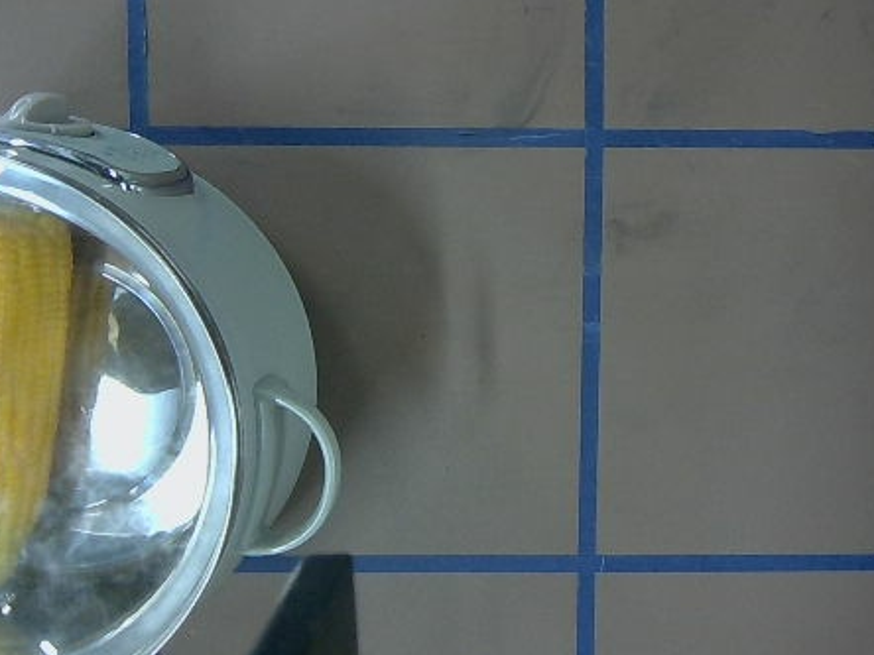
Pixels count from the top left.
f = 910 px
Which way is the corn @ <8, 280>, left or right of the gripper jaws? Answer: Left.
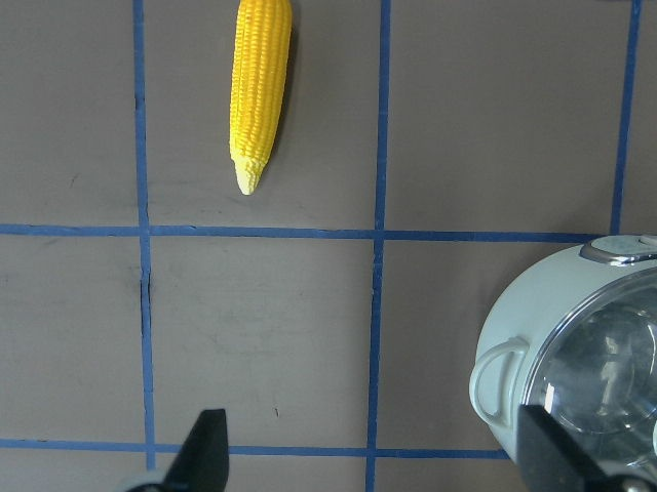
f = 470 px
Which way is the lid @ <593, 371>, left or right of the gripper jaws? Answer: Right.
